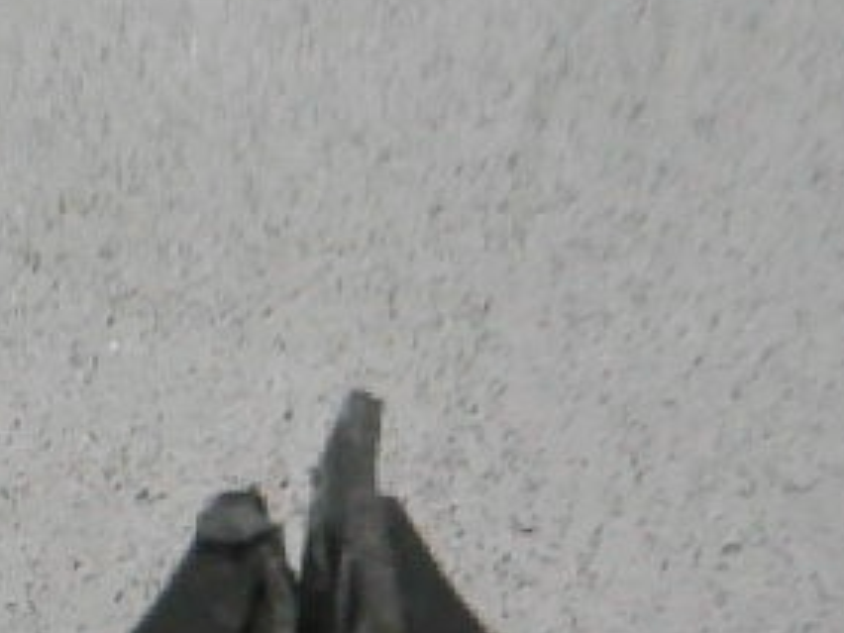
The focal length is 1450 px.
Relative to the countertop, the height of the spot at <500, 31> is 0 millimetres.
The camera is 295 millimetres above the countertop.
